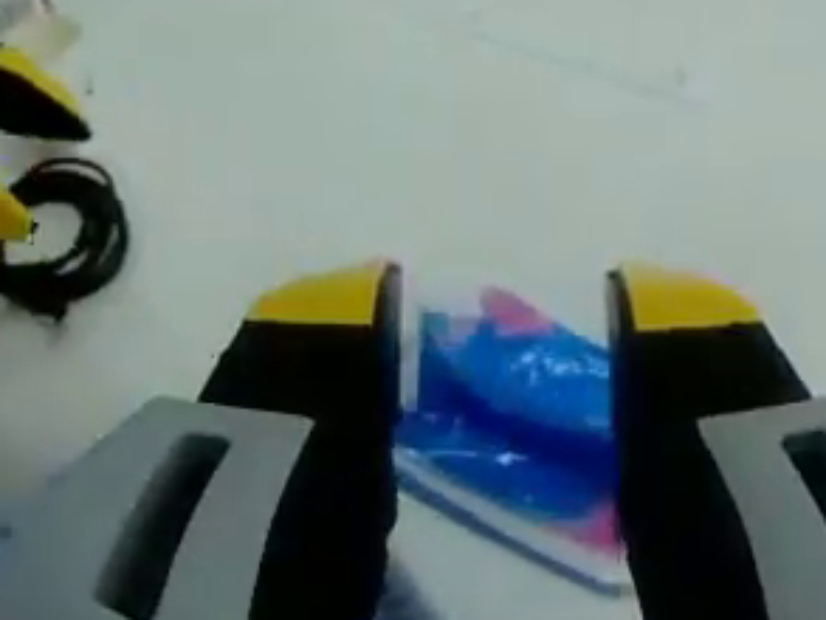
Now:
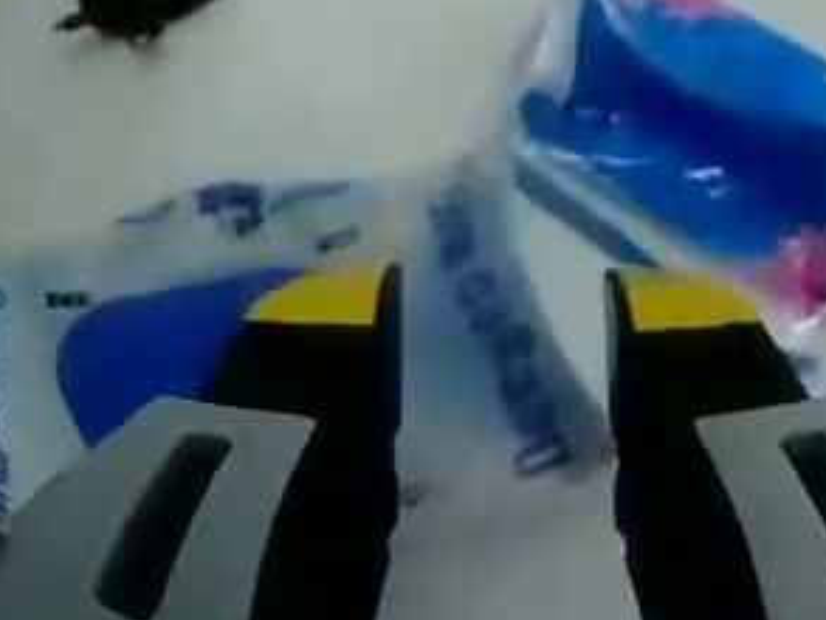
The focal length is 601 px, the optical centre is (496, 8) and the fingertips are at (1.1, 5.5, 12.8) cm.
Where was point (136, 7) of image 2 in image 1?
[39, 285]
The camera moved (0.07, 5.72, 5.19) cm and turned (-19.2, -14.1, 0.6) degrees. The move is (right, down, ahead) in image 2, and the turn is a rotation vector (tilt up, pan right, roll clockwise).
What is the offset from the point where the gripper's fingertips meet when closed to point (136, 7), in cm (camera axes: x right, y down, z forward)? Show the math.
Match in image 1: (39, 285)
Lens distortion: too large to triangulate
Depth by eye ≈ 24.5 cm
Right of the camera ≈ -16.9 cm
Down from the camera ≈ -0.1 cm
From the fingertips = (right, down, depth) - fingertips = (-16.9, -0.1, 24.5) - (1.1, 5.5, 12.8) = (-18.0, -5.6, 11.7) cm
Between the fingers? no
